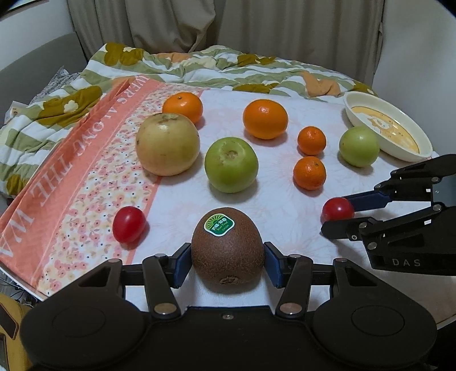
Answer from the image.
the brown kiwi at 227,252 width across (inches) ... 1.9
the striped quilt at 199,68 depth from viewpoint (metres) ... 0.824
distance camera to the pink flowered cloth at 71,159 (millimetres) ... 244
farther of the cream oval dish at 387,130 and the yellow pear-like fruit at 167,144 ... cream oval dish
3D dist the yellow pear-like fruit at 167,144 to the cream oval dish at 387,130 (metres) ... 0.390
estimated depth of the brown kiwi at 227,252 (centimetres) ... 12.9
